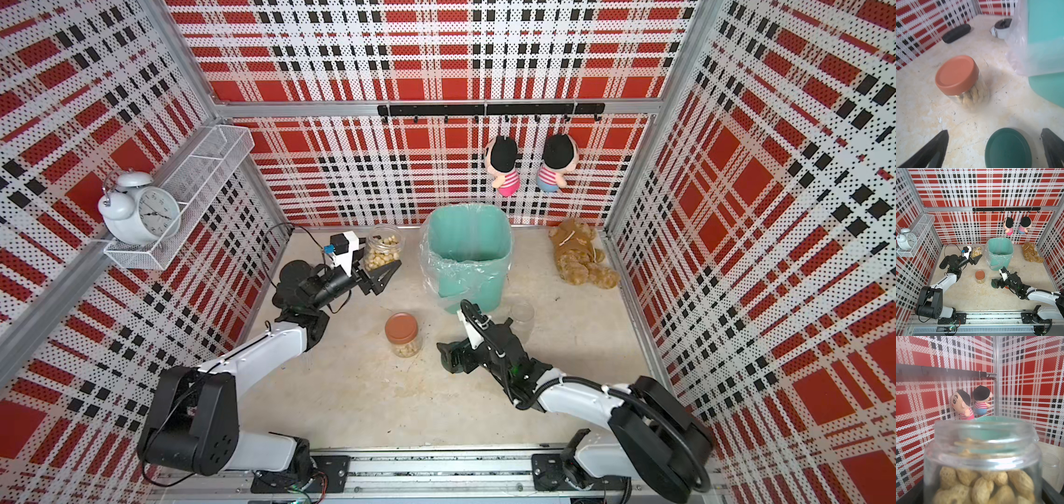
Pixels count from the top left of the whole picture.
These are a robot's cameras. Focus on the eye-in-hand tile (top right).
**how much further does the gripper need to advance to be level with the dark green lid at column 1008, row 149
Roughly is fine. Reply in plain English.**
Moving straight along its axis, the tool tip reaches the level of the dark green lid at column 1008, row 149 after 4 centimeters.

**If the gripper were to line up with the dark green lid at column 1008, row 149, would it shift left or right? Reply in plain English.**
The dark green lid at column 1008, row 149 is positioned to the gripper's right.

